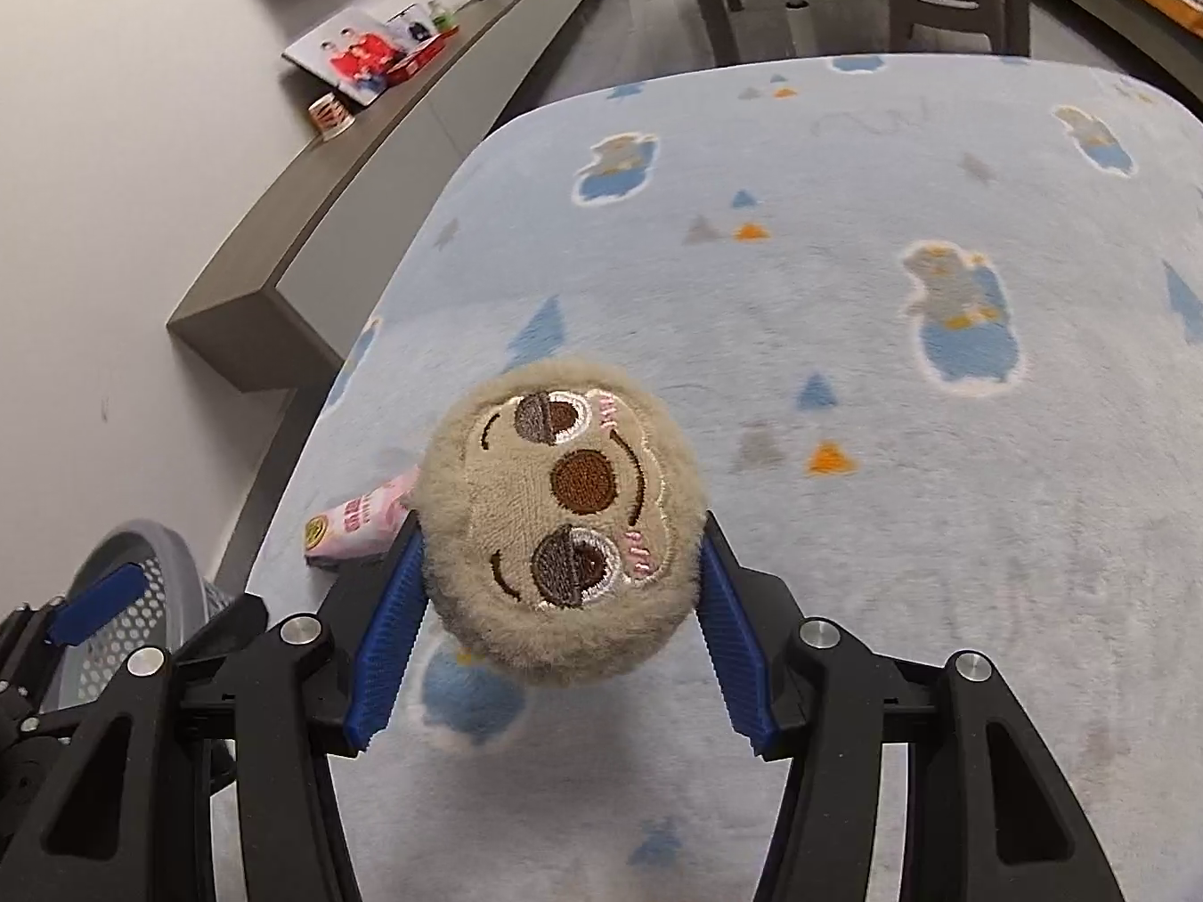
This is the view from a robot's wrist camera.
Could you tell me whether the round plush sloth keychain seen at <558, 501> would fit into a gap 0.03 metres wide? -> No.
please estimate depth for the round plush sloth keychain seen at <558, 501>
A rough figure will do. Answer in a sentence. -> The depth is 0.11 metres.
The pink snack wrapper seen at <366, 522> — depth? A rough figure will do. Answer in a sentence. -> It's about 0.22 metres away.
